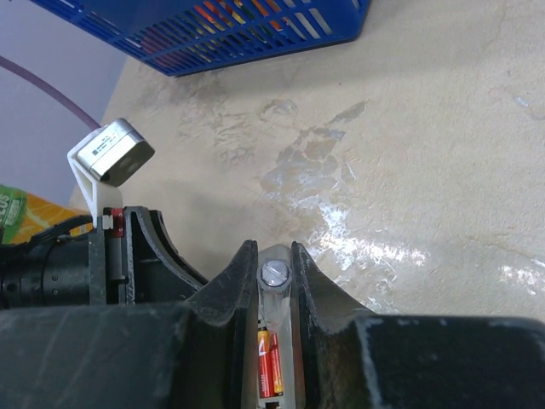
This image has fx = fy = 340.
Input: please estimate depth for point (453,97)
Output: 0.226m.
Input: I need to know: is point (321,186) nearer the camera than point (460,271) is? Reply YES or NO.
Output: NO.
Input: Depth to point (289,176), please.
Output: 0.296m.
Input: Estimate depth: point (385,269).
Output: 0.218m.
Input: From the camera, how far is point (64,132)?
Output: 0.629m.
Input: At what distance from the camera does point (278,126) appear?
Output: 0.326m.
